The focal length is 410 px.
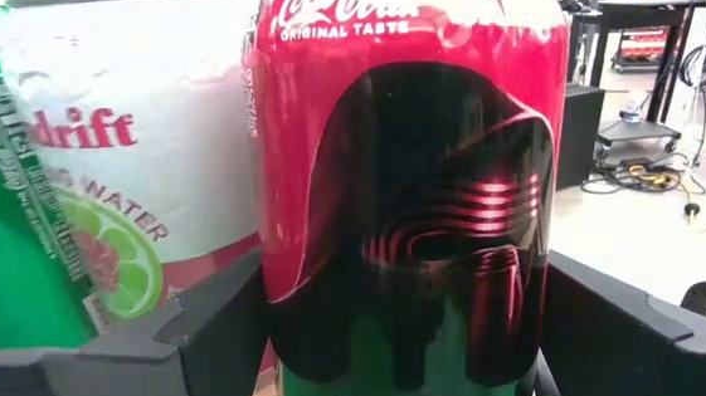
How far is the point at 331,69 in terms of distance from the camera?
6.3 centimetres

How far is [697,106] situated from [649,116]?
0.770m

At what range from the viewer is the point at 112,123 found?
3.74 inches

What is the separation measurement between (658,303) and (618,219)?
7.682 ft

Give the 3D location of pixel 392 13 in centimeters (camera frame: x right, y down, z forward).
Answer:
(0.6, -2.8, 6.1)

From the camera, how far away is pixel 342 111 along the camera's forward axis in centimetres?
6.5

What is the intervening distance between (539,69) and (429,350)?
53 mm

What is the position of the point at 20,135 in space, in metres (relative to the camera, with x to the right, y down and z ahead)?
(-0.092, -0.018, 0.116)

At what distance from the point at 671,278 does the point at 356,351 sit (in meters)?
2.014

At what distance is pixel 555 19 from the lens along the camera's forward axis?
0.067 metres

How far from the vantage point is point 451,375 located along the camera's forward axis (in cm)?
7.7

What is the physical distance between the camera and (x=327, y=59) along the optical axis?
0.063 m

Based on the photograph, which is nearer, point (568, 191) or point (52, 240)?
point (52, 240)

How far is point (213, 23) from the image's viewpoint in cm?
10.2

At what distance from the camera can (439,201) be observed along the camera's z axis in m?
0.068

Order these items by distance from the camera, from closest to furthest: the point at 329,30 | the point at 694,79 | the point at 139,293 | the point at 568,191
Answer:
1. the point at 329,30
2. the point at 139,293
3. the point at 568,191
4. the point at 694,79

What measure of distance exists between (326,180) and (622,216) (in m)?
2.397

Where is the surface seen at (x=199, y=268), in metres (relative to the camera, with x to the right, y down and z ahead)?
(-0.042, 0.019, 0.114)

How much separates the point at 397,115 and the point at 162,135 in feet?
0.205

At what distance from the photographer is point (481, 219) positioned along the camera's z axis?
0.069 meters

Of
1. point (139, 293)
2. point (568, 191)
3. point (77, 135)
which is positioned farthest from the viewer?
point (568, 191)

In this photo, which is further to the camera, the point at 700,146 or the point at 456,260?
the point at 700,146

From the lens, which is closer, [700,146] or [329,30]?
[329,30]
